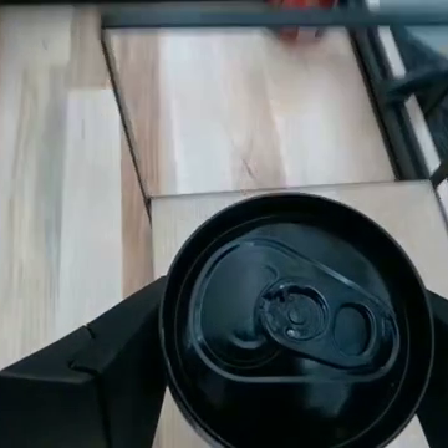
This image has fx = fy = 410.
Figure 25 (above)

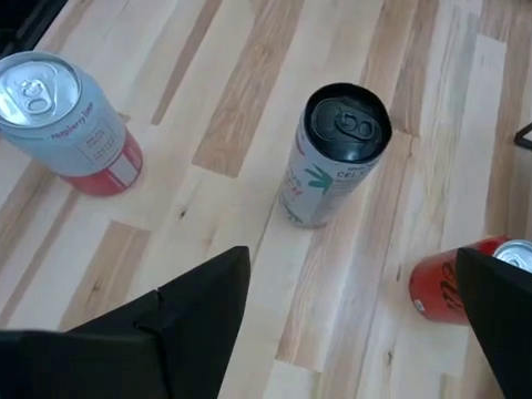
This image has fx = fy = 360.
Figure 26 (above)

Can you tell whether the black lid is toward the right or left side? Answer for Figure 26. Right.
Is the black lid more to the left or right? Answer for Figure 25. Right.
